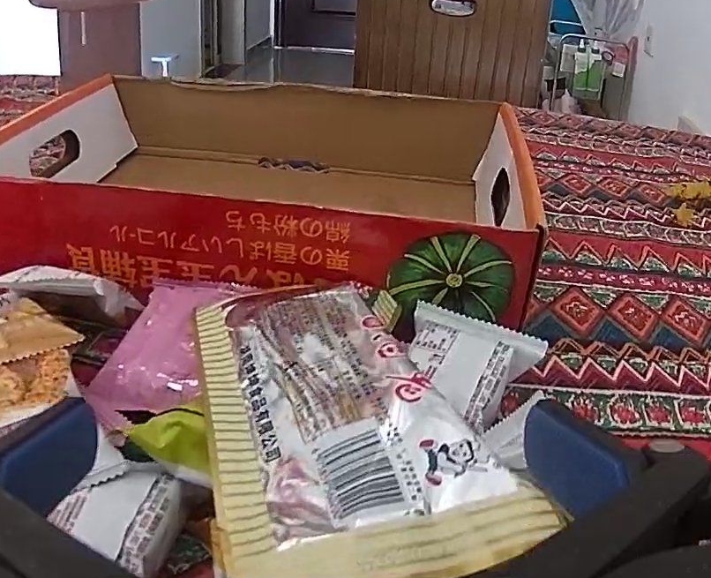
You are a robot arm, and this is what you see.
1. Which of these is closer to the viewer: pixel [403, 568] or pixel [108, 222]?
Pixel [403, 568].
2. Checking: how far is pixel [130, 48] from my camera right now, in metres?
0.618 m.
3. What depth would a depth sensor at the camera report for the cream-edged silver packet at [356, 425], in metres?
0.193 m.
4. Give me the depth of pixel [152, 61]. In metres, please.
2.891 m.
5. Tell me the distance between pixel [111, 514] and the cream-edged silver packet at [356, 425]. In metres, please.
0.083 m.
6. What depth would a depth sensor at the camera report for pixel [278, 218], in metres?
0.296 m.
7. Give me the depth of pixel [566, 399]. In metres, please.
0.294 m.
